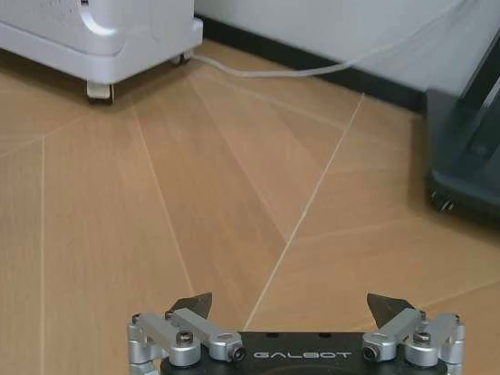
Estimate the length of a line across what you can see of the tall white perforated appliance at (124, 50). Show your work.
Actual span ~ 31.9 cm
Opposite edges: (8, 50), (189, 50)
Span in the image = 189 - 8 = 181 px
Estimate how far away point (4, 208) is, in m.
0.418
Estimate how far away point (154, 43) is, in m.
0.634
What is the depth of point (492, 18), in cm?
75.7
